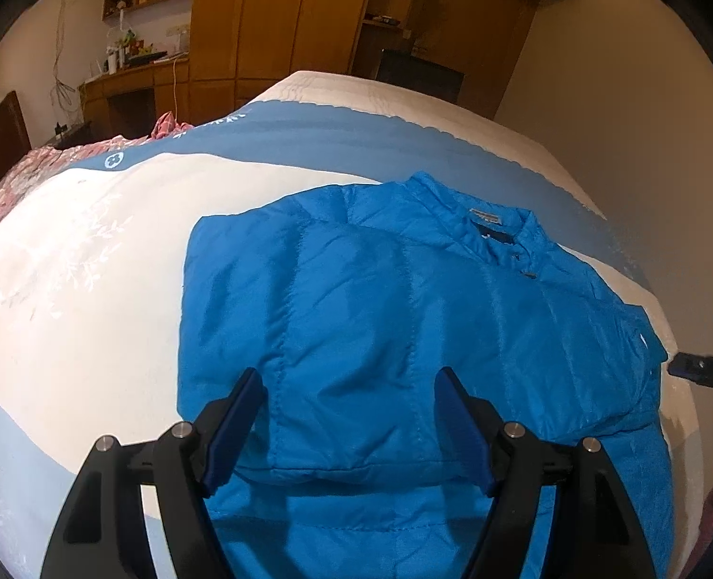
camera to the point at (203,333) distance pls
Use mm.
141
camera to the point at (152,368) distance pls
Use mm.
147
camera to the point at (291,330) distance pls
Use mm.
147
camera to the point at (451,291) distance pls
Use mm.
180
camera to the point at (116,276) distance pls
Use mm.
180
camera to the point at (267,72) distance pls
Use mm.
1443
